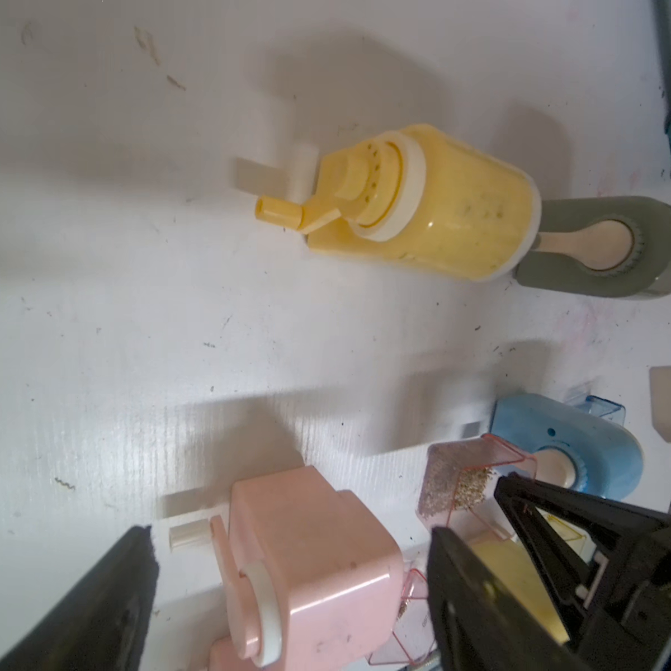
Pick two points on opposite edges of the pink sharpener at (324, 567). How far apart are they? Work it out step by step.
Real span ≈ 7.9 cm
Opposite edges: (225, 587), (401, 553)
Apparent span = √((401 − 225)² + (587 − 553)²) = 179 px
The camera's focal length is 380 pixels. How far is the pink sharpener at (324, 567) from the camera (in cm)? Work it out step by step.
Depth = focal length × real span / apparent span = 380 × 7.9 / 179 = 16.8 cm
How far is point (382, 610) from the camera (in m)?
0.167
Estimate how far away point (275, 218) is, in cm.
16.1
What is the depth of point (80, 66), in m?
0.139
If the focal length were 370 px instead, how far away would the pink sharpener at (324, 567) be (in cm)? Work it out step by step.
Depth = focal length × real span / apparent span = 370 × 7.9 / 179 = 16.3 cm
